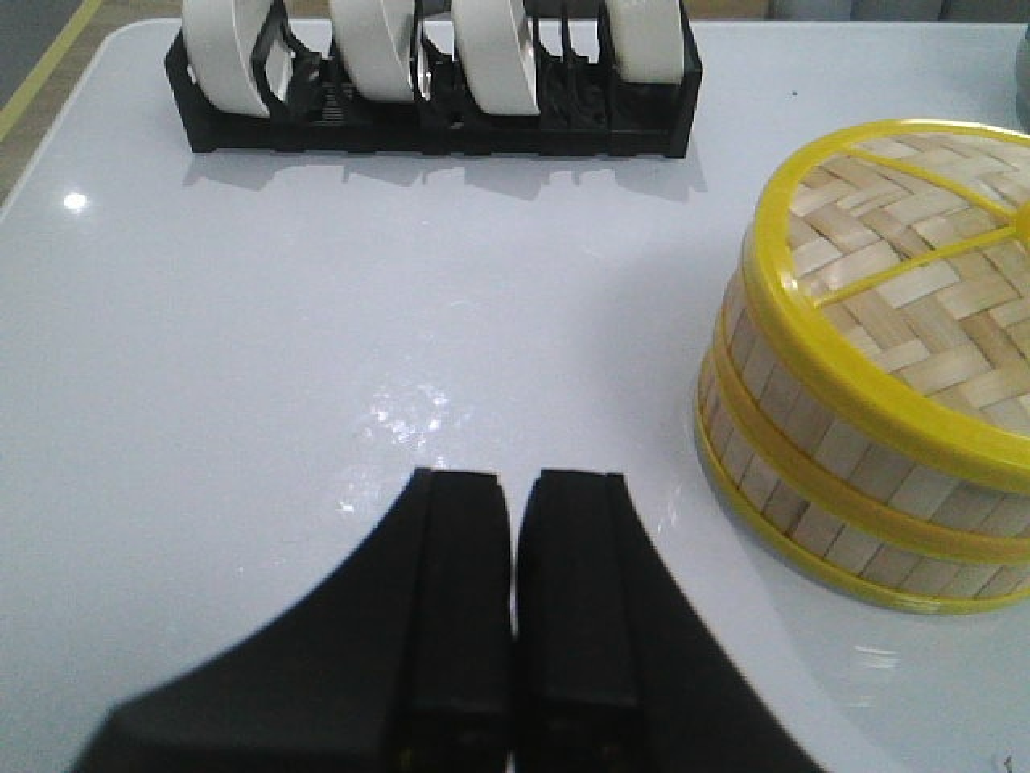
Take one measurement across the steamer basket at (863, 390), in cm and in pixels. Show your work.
Physical size ≈ 24.0 cm
Opposite edges: (863, 126), (863, 596)
Size in pixels = 596 − 126 = 470 px
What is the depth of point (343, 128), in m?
0.632
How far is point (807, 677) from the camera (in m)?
0.378
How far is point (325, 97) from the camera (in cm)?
66.9
